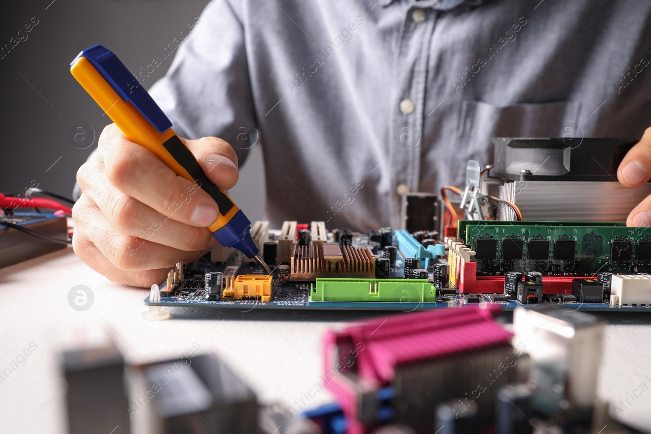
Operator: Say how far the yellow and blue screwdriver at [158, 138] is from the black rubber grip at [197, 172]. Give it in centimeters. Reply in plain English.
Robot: A straight line from the yellow and blue screwdriver at [158, 138] to the black rubber grip at [197, 172] would be 2.5 centimeters long.
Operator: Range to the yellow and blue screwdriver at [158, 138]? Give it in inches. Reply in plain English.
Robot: The yellow and blue screwdriver at [158, 138] lies at roughly 11.2 inches from the camera.
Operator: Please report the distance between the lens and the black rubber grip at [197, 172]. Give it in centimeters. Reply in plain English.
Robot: Looking through the camera, the black rubber grip at [197, 172] is about 29.7 centimeters away.
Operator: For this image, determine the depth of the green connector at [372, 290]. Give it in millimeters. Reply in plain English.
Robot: Measured from the camera, the green connector at [372, 290] is 276 millimeters away.
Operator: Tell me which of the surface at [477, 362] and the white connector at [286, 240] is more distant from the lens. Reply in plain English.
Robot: Of the surface at [477, 362] and the white connector at [286, 240], the camera is farther from the white connector at [286, 240].
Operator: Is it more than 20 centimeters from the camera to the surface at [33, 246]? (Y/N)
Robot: Y
